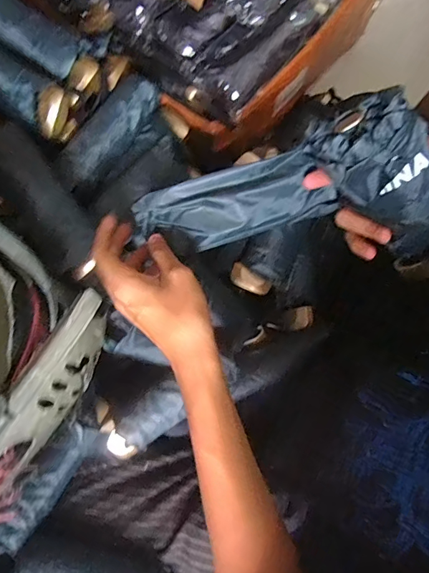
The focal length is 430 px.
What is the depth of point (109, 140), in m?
0.439
